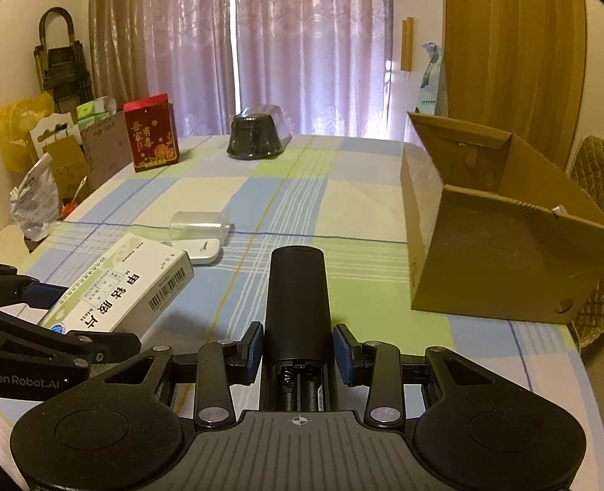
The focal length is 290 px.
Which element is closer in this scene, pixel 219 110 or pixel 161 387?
pixel 161 387

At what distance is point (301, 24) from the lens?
1.183 meters

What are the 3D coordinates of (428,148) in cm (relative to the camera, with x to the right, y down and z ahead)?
(22.5, -17.6, 46.8)

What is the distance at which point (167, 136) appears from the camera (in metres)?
0.559

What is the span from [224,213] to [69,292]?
0.240 meters

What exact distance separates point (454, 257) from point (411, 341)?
0.082 metres

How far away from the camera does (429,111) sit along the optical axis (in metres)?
0.495

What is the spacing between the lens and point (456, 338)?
234mm

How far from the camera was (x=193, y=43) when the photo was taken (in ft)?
4.078

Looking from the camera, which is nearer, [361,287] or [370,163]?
[361,287]

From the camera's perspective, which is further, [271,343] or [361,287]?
[361,287]

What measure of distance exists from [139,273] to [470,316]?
0.293 metres

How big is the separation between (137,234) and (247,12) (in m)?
1.423

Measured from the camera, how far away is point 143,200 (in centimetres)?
46.7

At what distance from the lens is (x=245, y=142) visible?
0.585 m

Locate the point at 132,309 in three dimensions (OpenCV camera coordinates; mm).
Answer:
(-105, 38, 156)

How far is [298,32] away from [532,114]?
1.167m

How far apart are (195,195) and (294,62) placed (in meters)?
1.224

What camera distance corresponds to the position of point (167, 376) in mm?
73

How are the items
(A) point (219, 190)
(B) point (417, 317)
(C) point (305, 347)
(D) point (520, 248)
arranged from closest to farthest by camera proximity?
(C) point (305, 347) → (D) point (520, 248) → (B) point (417, 317) → (A) point (219, 190)

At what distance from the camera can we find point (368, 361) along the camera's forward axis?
0.306ft

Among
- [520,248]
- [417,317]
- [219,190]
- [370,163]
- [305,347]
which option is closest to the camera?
[305,347]

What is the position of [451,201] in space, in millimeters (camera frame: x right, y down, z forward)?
(110, -33, 194)
